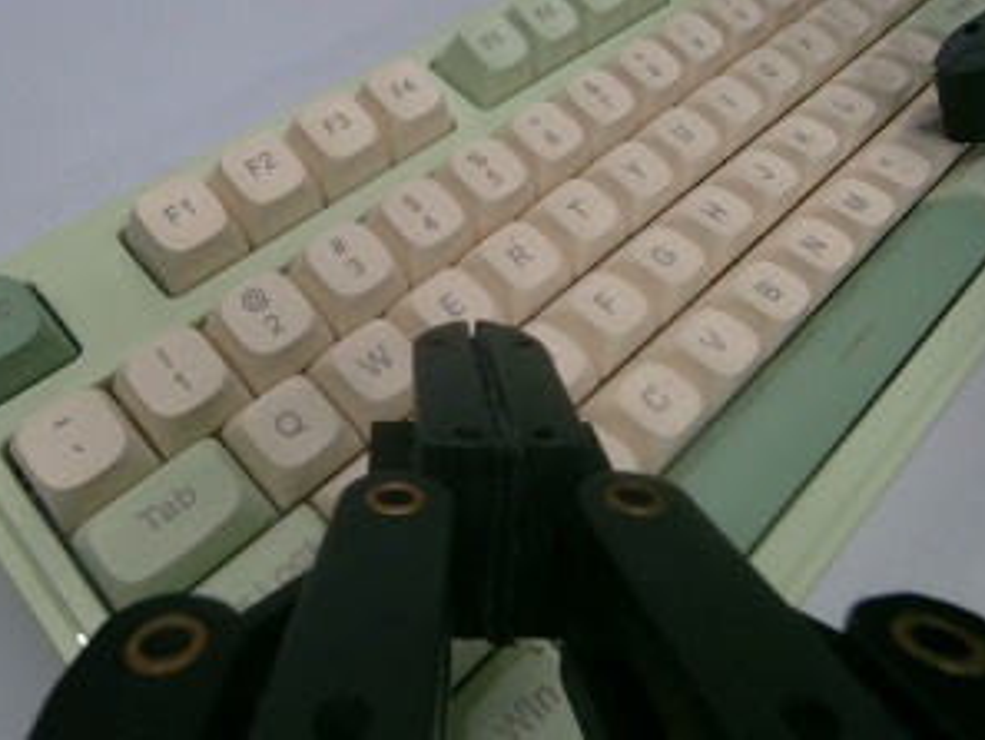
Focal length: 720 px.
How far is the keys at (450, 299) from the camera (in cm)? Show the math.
Physical span ≈ 1.8 cm
Endpoints: (394, 309), (486, 293)
Apparent span = √((486 − 394)² + (309 − 293)²) = 93 px
Depth = focal length × physical span ÷ apparent span = 720 × 1.8 ÷ 93 = 13.9 cm
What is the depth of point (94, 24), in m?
0.227
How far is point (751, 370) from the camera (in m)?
0.136
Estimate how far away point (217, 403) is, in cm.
12.1
